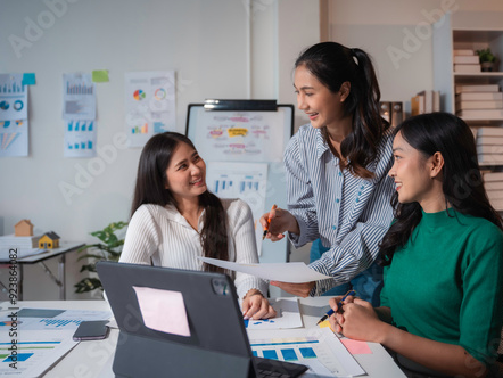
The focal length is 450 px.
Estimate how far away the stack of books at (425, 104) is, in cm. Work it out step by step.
Endpoints: (410, 102), (440, 102)
Physical size ≈ 20.3 cm
Size in pixels = 440 - 410 = 30 px
Depth = focal length * physical size / size in pixels = 450 * 20.3 / 30 = 304.5 cm
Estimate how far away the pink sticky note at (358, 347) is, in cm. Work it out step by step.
Endpoints: (340, 339), (372, 353)
Physical size ≈ 7.8 cm
Size in pixels = sqrt((372 - 340)^2 + (353 - 339)^2) = 35 px
Depth = focal length * physical size / size in pixels = 450 * 7.8 / 35 = 100.3 cm
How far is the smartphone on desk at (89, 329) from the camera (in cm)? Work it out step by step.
Endpoints: (74, 332), (109, 330)
Physical size ≈ 8.9 cm
Size in pixels = sqrt((109 - 74)^2 + (332 - 330)^2) = 35 px
Depth = focal length * physical size / size in pixels = 450 * 8.9 / 35 = 114.4 cm
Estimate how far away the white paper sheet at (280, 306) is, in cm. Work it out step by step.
Endpoints: (246, 323), (302, 320)
Physical size ≈ 15.2 cm
Size in pixels = sqrt((302 - 246)^2 + (323 - 320)^2) = 56 px
Depth = focal length * physical size / size in pixels = 450 * 15.2 / 56 = 122.1 cm
